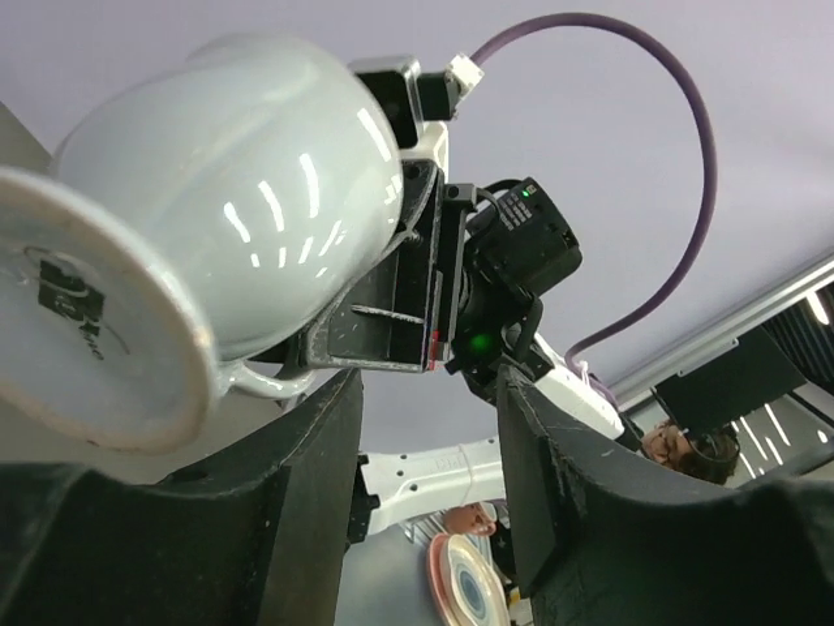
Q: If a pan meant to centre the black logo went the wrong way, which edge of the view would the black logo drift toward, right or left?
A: left
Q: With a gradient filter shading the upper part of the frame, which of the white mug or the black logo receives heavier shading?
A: the white mug
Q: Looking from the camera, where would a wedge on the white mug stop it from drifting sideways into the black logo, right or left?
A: left
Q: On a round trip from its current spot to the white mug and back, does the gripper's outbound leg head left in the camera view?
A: yes
